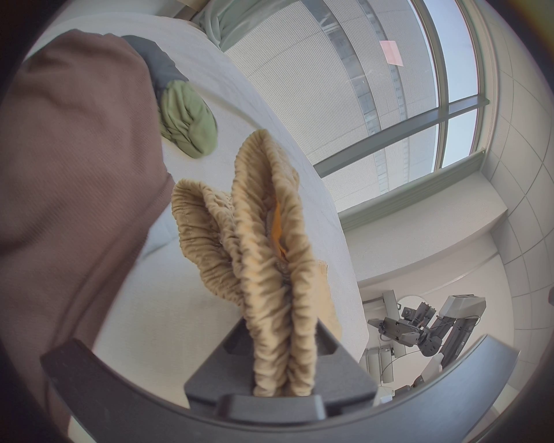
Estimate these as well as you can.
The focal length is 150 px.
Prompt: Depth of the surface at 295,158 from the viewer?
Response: ~0.746m

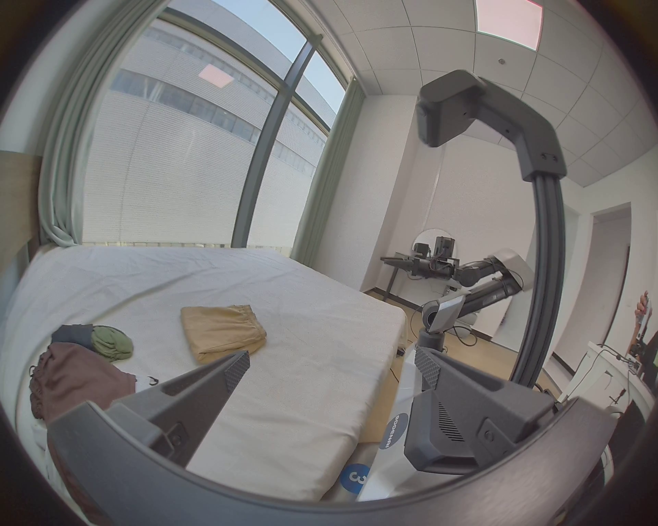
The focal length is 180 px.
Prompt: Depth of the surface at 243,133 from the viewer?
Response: ~1.278m

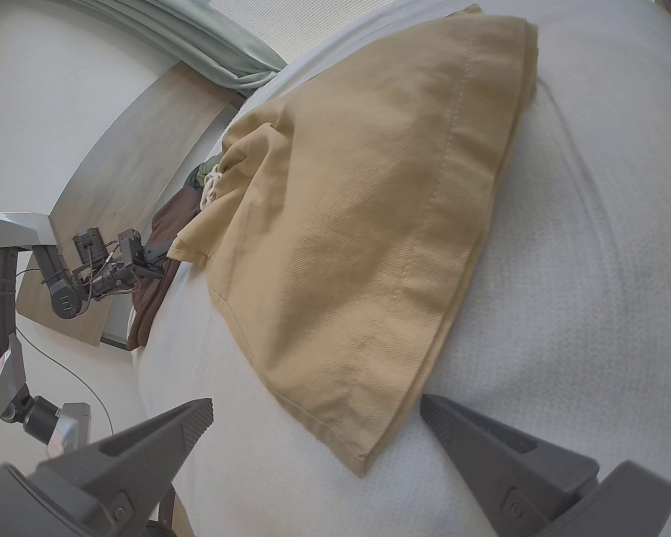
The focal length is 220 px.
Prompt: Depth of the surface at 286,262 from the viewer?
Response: ~0.097m

